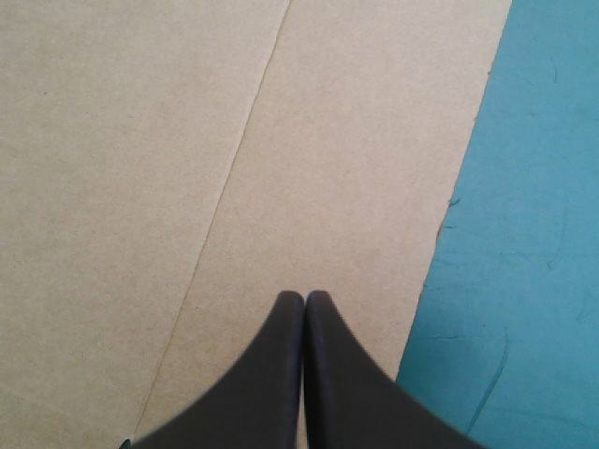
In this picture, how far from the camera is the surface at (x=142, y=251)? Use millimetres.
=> Measured from the camera, the surface at (x=142, y=251) is 213 mm away.
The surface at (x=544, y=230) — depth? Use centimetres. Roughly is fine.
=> The surface at (x=544, y=230) sits 19 cm from the camera.
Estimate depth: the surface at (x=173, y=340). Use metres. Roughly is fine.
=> Measured from the camera, the surface at (x=173, y=340) is 0.21 m away.
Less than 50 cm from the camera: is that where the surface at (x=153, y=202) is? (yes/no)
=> Yes.
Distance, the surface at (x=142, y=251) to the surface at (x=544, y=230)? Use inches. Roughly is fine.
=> Taking depth into account, the surface at (x=142, y=251) and the surface at (x=544, y=230) are 7 in apart.
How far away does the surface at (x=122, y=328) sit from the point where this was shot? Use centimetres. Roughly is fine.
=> Measured from the camera, the surface at (x=122, y=328) is 21 cm away.
